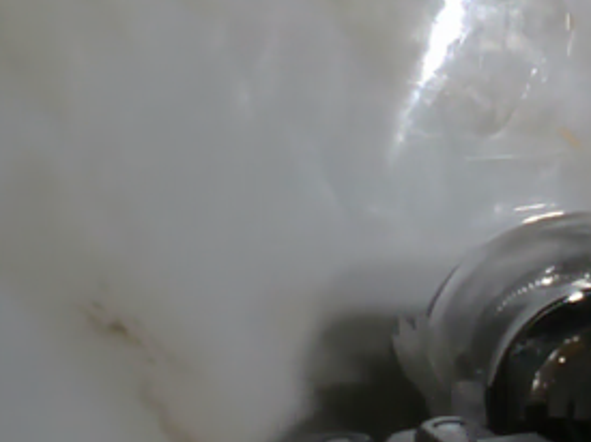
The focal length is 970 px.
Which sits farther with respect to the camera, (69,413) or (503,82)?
(69,413)

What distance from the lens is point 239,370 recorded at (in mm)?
288

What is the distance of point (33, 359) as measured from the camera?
0.295 m

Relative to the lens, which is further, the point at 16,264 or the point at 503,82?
the point at 16,264

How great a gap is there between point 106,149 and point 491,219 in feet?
0.367

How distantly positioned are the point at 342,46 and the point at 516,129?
0.056 m

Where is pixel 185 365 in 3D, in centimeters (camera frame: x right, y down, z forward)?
(-3.1, 4.1, 29.0)

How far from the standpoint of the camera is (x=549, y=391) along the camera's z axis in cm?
18.5

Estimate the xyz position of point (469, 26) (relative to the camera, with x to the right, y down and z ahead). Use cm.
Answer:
(5.0, -5.6, 27.4)

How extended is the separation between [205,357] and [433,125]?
0.093 metres

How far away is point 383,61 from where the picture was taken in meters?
0.278

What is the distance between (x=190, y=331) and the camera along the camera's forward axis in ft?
0.948

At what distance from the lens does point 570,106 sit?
0.271 m

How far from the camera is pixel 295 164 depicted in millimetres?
283

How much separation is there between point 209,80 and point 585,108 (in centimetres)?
10.9

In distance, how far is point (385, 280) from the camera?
0.281m
